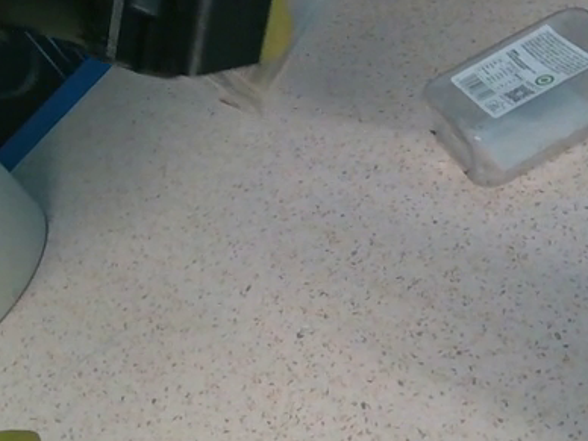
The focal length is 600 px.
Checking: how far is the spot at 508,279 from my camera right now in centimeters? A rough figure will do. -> 37 centimeters
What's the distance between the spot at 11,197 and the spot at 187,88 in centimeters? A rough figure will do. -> 22 centimeters
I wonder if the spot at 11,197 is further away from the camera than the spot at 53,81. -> no
